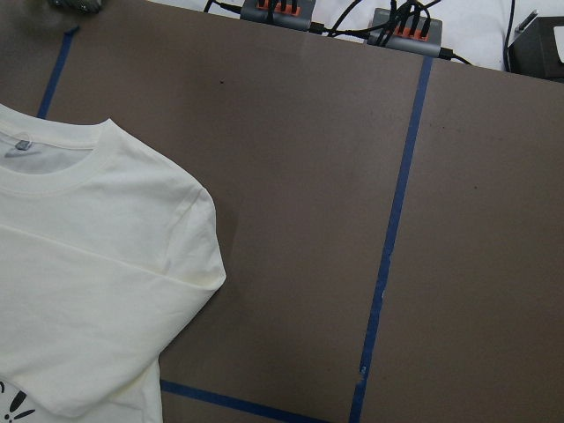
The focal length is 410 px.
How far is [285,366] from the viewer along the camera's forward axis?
40.1cm

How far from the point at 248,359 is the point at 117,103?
308 millimetres

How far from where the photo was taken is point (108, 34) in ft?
1.519

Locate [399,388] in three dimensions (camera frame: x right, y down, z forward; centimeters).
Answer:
(11.3, 17.3, 39.5)

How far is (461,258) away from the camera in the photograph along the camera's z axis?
414 mm

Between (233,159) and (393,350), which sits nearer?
(393,350)

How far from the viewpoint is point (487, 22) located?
563 millimetres

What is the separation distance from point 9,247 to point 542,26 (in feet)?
2.159

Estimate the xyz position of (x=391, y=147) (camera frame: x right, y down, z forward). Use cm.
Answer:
(11.6, -6.7, 43.4)

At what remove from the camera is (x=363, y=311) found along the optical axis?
0.407m

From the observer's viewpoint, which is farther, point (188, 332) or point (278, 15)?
point (278, 15)

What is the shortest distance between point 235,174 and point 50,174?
200mm

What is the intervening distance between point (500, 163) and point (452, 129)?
0.202 feet

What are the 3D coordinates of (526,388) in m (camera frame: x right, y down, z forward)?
(0.235, 0.172, 0.392)

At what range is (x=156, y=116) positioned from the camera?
0.446 meters

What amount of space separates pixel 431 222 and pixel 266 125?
20.1cm

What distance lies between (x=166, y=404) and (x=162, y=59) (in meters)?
0.365

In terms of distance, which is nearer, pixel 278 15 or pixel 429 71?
pixel 429 71

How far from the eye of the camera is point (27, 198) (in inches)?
17.13

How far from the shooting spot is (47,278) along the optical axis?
0.421 metres

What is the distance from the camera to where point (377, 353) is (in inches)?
15.77
